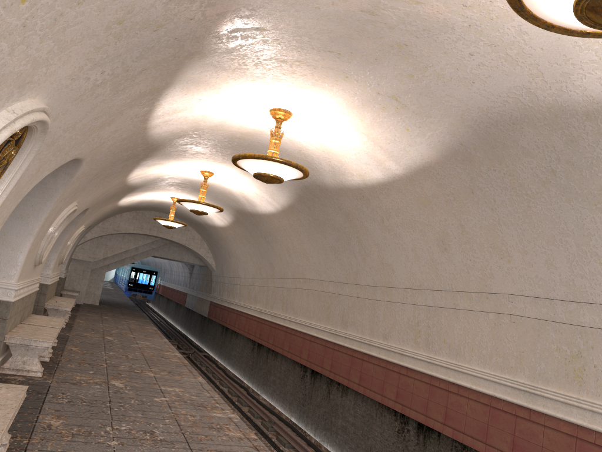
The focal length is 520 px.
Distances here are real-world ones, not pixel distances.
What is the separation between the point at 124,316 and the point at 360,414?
11829 mm

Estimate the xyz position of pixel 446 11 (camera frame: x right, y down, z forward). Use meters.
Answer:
(1.10, -1.62, 3.94)

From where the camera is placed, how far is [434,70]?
15.7 feet

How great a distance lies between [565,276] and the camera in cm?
529

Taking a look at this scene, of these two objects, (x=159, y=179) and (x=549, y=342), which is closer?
(x=549, y=342)

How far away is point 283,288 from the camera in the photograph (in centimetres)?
1347

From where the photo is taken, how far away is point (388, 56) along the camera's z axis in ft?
15.7

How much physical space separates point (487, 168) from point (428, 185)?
110 centimetres

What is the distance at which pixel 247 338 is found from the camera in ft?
52.5

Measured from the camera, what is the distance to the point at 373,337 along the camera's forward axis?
8.99 m

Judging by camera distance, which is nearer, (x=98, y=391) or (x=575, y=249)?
(x=575, y=249)

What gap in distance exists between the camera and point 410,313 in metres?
8.01

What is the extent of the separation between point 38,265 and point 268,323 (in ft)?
22.3

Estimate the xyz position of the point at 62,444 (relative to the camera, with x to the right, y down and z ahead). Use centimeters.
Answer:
(-221, 202, 483)

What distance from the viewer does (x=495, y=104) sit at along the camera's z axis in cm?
479

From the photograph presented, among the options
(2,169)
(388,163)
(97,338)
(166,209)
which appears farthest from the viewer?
(166,209)

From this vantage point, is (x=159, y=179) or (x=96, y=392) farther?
(x=159, y=179)

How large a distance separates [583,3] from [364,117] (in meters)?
4.04

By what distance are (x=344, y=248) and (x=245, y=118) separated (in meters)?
3.56

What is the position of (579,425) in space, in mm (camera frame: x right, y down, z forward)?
(2719, 1945, 5081)

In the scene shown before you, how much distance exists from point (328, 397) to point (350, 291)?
7.31 feet

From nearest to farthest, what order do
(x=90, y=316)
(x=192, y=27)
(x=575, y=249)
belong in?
(x=192, y=27) < (x=575, y=249) < (x=90, y=316)

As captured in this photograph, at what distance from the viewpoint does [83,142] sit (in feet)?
17.7
